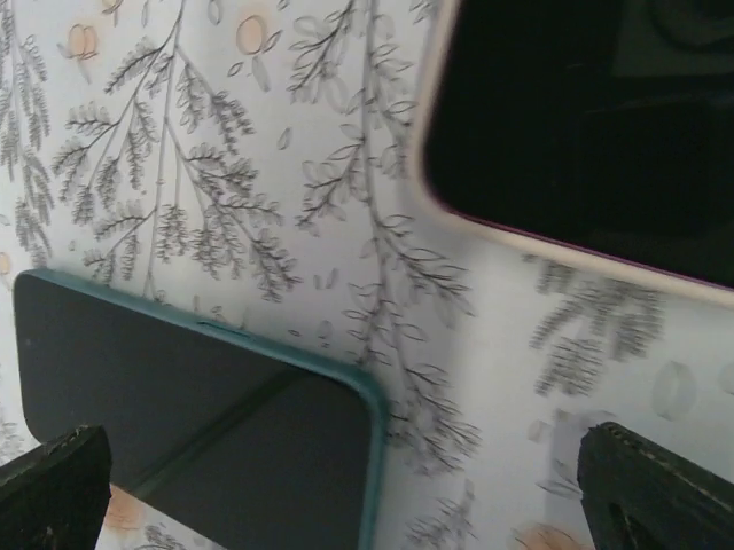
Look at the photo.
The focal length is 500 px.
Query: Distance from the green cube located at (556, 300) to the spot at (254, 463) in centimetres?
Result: green cube not visible
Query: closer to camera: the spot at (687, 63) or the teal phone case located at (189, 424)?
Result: the spot at (687, 63)
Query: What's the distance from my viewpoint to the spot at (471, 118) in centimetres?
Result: ~9.7 cm
